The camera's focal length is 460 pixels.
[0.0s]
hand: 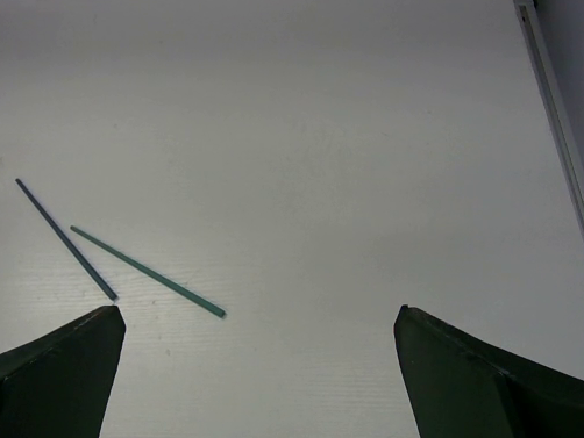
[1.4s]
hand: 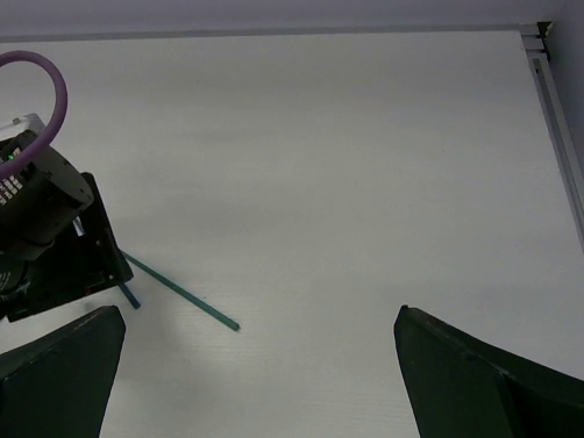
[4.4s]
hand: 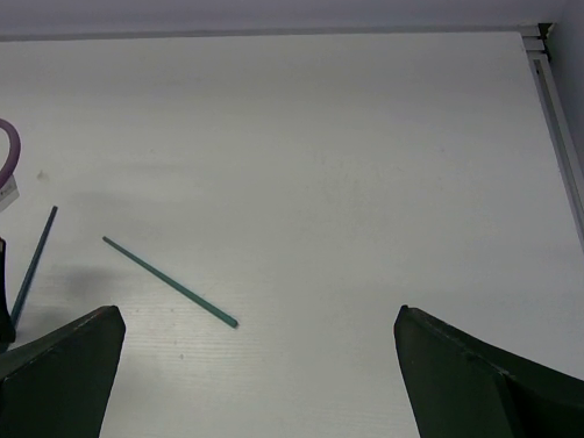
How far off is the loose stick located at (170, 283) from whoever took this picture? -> The camera is separated from the loose stick located at (170, 283) by 19.0 inches.
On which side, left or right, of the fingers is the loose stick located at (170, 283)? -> With respect to the fingers, the loose stick located at (170, 283) is located on the left.
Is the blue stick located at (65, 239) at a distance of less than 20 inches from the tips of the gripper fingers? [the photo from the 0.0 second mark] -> Yes.
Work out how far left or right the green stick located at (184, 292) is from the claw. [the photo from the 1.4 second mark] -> The lateral shift required before the jaws line up with the green stick located at (184, 292) is 3.0 inches left.
